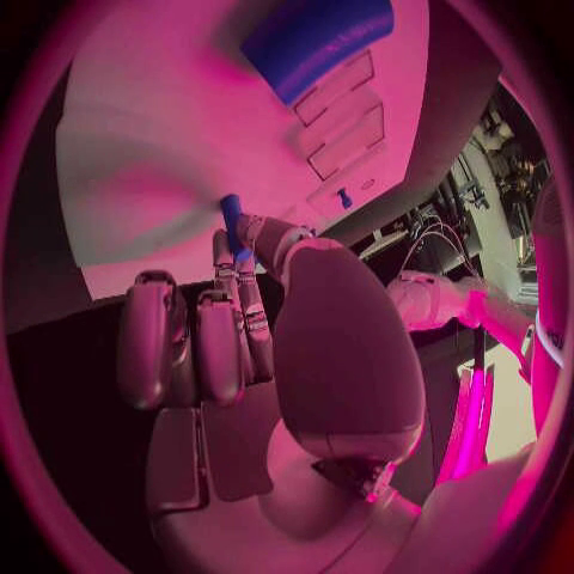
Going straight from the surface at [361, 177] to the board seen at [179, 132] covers 20.2 cm.
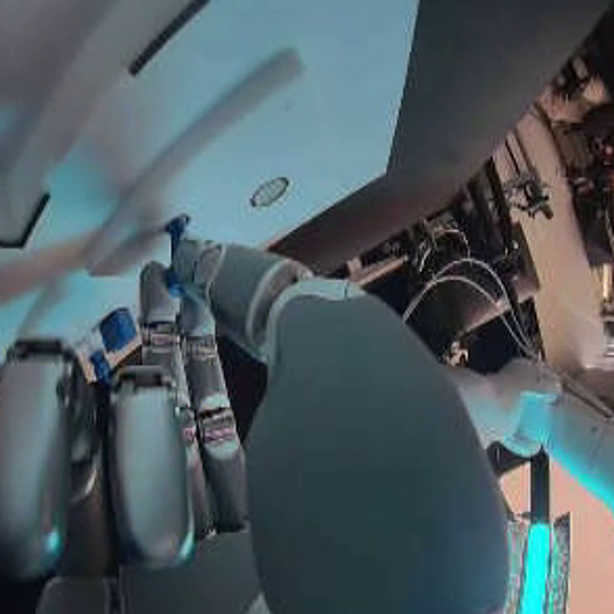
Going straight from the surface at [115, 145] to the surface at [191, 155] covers 2.8 cm.
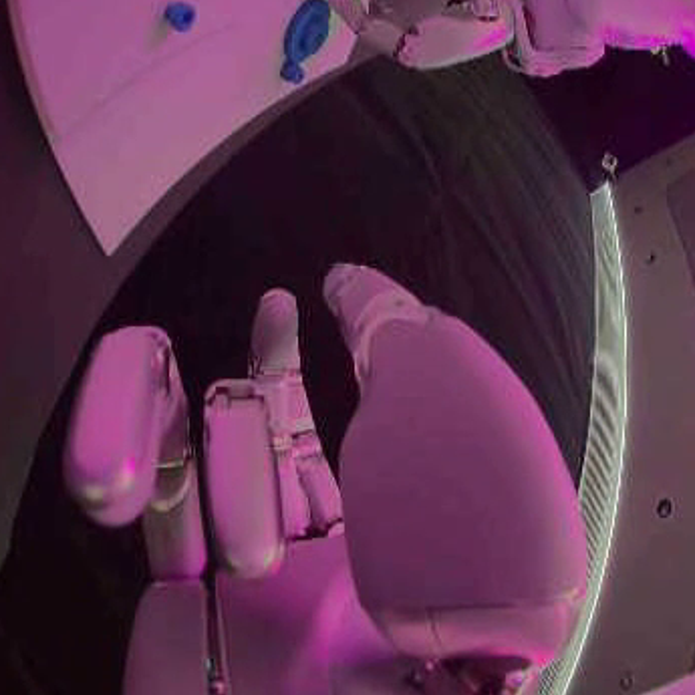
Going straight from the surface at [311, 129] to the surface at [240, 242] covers 17.6 cm.
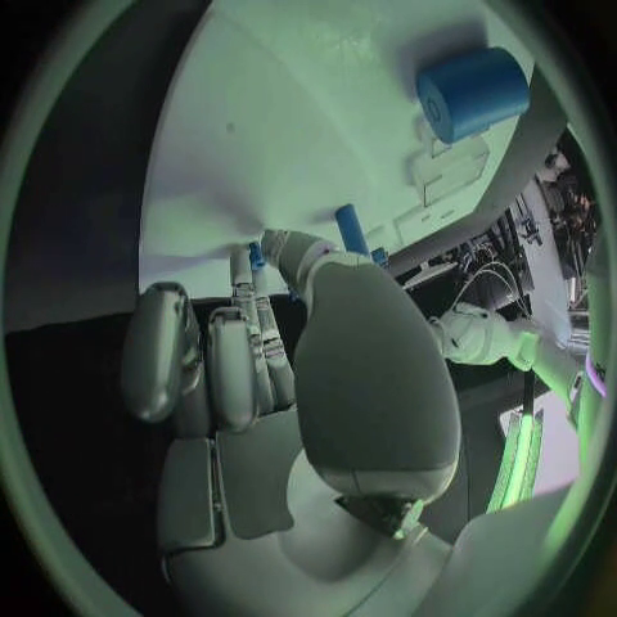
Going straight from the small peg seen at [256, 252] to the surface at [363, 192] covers 9.2 cm.
